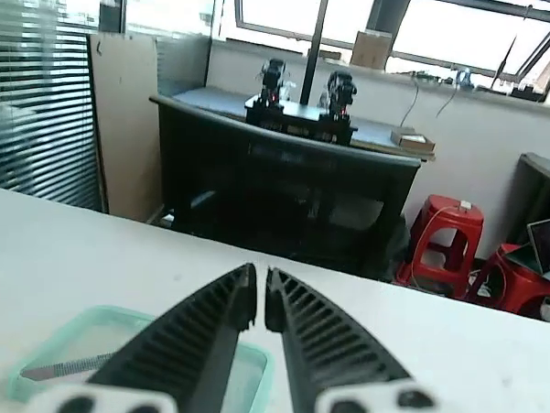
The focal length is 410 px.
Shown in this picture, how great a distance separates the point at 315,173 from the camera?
27.05 inches

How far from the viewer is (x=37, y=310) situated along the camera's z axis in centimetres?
45.3

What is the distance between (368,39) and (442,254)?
1087mm

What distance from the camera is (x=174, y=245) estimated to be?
624mm

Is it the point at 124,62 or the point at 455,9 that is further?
the point at 455,9

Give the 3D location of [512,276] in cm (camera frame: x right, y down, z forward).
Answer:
(86.2, 25.2, 148.7)

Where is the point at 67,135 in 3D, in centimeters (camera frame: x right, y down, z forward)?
(-57.6, -19.8, 115.9)

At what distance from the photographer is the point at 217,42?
6.617 feet

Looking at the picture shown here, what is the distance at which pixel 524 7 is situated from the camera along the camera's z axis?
1827 millimetres

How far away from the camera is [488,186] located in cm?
206.7

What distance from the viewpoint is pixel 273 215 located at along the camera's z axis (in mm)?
775

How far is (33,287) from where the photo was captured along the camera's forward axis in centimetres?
48.5

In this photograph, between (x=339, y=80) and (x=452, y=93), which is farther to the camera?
(x=452, y=93)

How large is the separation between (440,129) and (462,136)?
0.364 ft

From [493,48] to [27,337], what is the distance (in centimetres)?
214.0

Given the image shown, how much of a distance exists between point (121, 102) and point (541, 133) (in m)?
1.852

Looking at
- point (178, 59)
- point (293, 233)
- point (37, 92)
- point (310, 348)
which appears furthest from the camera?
point (178, 59)

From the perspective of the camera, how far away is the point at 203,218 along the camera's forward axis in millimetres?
841

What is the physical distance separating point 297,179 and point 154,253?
0.265 meters

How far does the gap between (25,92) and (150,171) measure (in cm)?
51.8

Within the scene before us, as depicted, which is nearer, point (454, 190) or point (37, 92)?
point (37, 92)

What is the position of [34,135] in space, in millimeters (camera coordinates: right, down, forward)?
(-602, -179, 1047)

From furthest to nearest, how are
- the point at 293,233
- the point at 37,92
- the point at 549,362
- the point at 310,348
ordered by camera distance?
the point at 37,92 > the point at 293,233 > the point at 549,362 > the point at 310,348
